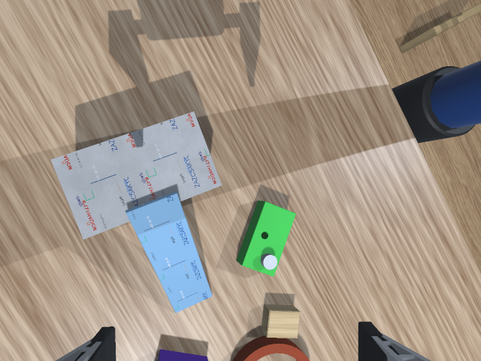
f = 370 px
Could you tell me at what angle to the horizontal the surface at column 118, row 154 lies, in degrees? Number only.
0
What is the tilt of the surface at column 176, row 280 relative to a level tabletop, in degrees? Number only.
39
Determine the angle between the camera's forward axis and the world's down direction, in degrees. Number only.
13
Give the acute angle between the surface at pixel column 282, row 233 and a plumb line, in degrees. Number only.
90
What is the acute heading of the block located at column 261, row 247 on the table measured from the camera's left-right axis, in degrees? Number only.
69
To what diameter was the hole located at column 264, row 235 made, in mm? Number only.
8
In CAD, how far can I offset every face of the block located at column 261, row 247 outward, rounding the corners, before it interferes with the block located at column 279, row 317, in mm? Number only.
38
